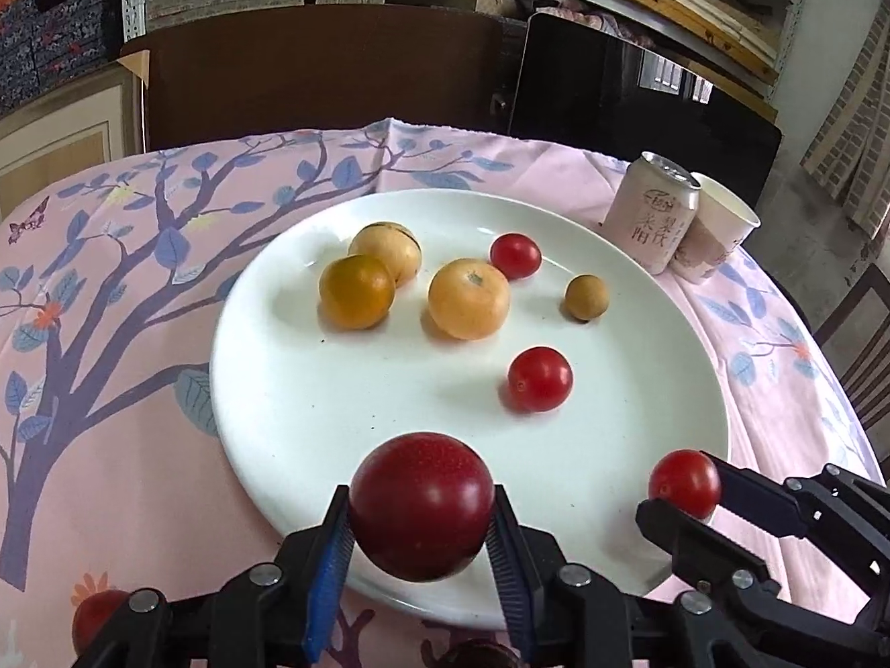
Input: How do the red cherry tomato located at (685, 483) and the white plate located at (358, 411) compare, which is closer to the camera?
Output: red cherry tomato
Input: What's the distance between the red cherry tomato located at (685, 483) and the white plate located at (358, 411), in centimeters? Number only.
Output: 13.5
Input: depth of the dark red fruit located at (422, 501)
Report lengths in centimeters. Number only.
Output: 9.3
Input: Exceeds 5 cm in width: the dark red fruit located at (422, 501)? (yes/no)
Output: No.
